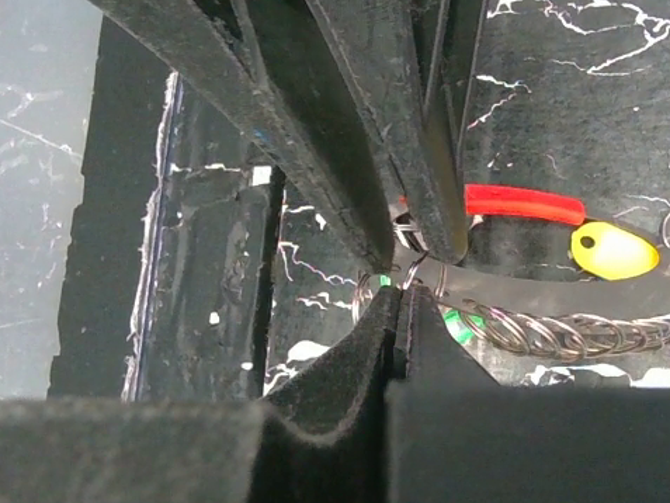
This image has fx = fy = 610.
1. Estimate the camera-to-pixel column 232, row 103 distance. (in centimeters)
12.6 centimetres
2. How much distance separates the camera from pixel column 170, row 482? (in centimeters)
3.3 centimetres
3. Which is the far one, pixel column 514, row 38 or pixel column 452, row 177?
pixel column 514, row 38
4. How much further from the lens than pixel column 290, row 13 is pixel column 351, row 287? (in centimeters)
14.7 centimetres
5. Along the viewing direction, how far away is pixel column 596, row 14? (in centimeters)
25.0 centimetres
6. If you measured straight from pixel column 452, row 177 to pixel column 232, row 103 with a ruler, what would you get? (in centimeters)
5.0 centimetres
